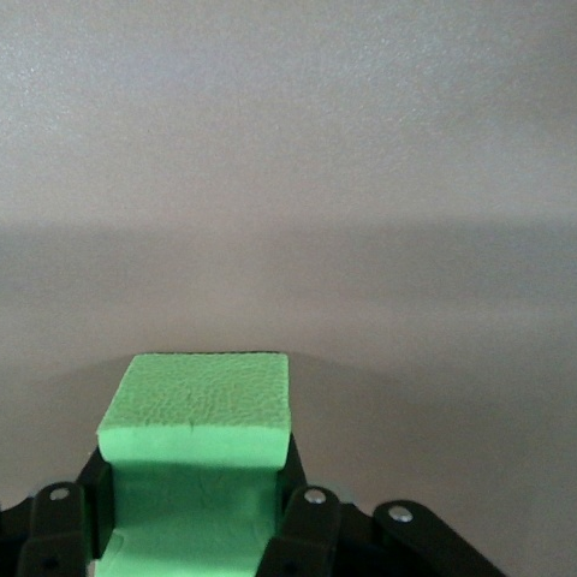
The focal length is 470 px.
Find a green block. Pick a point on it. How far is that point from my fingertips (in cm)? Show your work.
Where the fingertips would meet: pixel (199, 469), depth ≈ 16.4 cm
Green block: pixel (196, 426), depth ≈ 12.8 cm
Forward = object depth - fingertip depth = 12.8 - 16.4 = -3.6 cm
Right of the fingertips ≈ 0.2 cm
Down from the fingertips ≈ -2.6 cm
Distance = √(forward² + right² + down²) = √((-3.6)² + 0.2² + (-2.6)²) = 4.4 cm
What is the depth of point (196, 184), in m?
0.167
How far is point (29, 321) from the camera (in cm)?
18.3
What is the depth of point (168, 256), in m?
0.175
